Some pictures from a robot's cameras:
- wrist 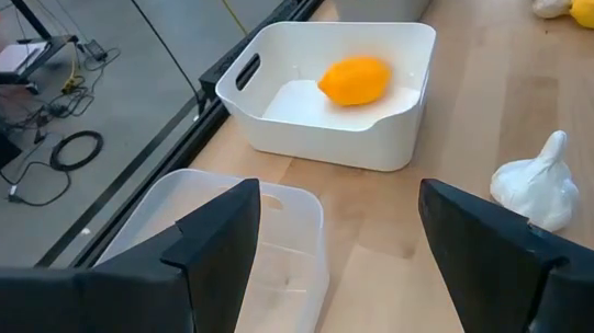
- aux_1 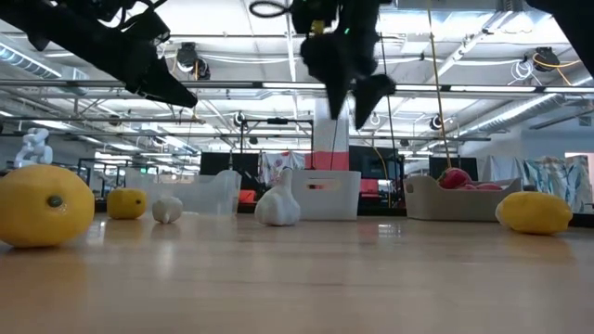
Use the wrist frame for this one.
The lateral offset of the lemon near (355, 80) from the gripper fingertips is 3.8 centimeters right.
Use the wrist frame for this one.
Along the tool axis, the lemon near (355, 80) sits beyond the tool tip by 28.0 centimeters.
